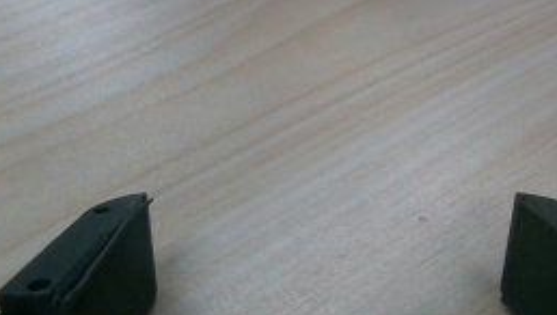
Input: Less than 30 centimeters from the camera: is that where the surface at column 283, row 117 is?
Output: Yes
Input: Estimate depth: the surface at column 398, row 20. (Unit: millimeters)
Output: 150 millimeters
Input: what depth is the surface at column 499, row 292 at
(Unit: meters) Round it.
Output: 0.10 meters
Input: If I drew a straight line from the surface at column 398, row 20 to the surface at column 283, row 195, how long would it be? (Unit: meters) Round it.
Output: 0.07 meters
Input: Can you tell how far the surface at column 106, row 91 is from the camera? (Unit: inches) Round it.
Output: 5 inches
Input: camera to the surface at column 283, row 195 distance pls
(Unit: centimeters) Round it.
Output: 12 centimeters
